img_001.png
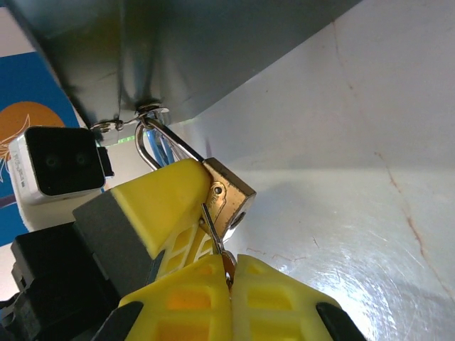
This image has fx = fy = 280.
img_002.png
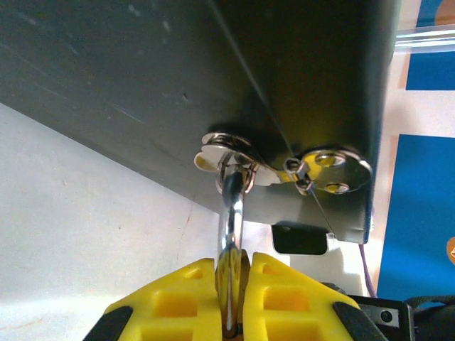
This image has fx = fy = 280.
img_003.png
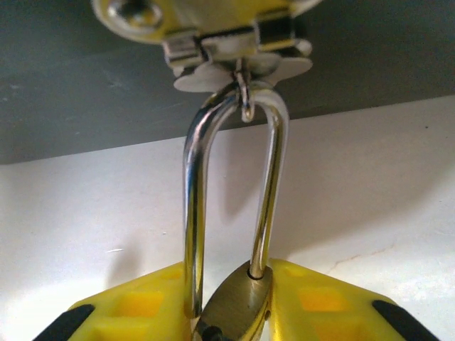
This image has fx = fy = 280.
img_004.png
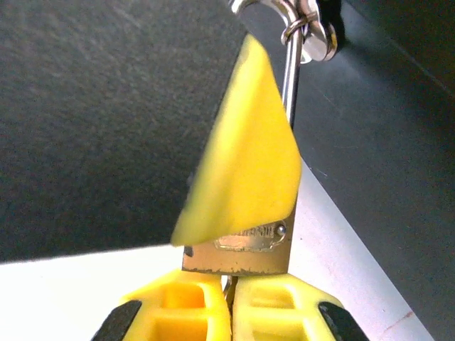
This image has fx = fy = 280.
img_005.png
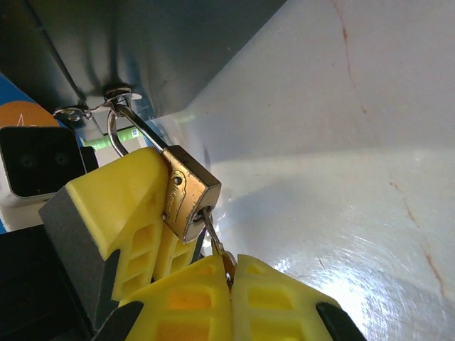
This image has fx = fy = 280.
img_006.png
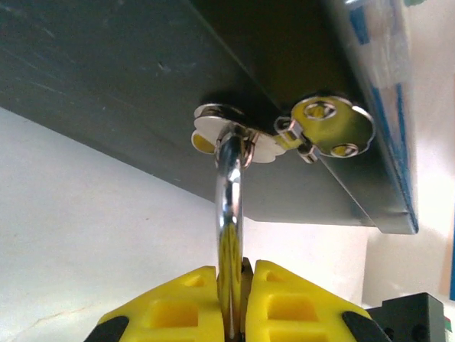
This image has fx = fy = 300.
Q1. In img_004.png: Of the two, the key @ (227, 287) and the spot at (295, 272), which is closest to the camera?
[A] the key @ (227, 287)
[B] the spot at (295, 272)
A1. A

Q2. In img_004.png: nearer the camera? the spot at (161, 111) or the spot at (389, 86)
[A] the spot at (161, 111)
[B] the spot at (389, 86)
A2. A

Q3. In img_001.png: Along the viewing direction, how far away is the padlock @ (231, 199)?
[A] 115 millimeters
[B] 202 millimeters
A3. A

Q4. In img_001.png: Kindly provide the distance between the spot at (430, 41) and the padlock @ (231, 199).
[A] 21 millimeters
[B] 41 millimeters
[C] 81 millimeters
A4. C

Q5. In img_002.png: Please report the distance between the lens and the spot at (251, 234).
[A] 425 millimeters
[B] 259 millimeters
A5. B

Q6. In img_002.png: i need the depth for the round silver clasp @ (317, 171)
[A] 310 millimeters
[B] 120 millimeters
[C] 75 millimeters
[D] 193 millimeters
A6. C

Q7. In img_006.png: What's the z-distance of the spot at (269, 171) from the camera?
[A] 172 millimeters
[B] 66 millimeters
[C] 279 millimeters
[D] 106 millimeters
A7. D

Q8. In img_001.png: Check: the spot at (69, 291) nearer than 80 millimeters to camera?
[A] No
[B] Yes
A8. A

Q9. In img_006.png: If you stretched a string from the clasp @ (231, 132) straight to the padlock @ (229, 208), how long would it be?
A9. 17 millimeters

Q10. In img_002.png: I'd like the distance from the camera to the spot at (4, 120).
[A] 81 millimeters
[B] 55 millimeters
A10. A

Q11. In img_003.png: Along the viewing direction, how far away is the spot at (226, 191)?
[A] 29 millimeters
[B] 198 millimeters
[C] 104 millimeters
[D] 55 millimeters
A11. C

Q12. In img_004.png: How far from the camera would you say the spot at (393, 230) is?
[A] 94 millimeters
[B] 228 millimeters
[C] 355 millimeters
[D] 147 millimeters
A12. A

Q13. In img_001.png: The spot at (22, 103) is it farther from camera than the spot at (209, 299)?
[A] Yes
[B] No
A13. A

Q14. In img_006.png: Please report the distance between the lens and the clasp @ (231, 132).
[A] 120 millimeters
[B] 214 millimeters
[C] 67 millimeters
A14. C

